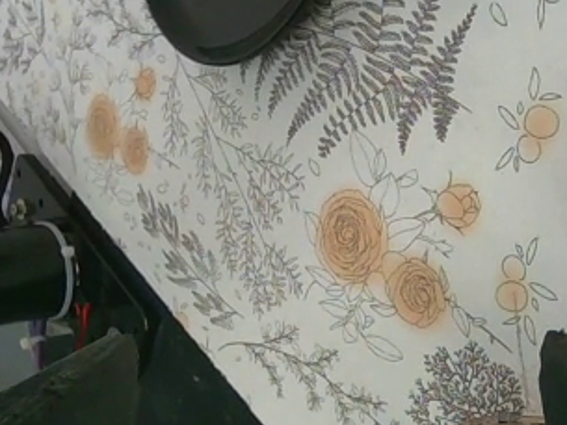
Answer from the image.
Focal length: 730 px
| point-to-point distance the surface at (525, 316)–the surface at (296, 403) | 0.133m |
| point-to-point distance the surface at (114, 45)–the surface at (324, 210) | 0.197m |
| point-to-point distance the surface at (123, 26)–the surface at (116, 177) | 0.088m |
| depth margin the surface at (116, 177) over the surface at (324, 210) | 0.133m |
